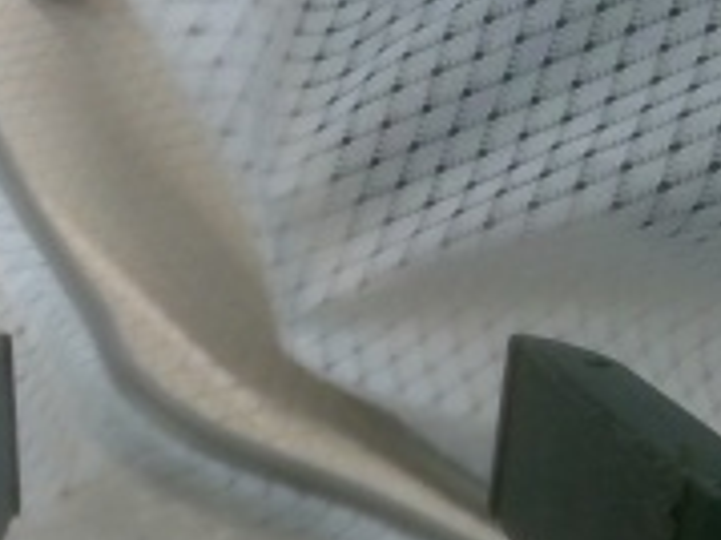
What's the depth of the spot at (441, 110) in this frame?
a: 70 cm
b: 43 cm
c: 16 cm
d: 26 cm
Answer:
c
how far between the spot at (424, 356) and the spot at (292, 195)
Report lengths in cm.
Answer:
4 cm
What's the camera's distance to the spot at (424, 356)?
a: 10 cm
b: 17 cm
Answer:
b
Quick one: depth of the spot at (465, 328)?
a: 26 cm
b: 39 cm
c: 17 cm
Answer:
c
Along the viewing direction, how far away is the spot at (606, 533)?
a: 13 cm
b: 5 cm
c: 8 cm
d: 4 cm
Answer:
c
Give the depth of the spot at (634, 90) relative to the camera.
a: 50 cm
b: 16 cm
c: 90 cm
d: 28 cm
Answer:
b
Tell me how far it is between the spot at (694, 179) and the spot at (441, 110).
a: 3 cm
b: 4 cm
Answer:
b
